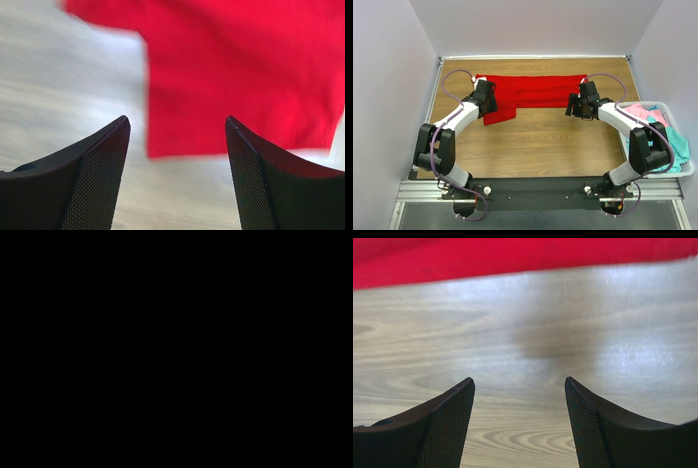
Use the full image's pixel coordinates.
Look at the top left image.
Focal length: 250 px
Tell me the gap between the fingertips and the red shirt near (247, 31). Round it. 4 inches, roughly.
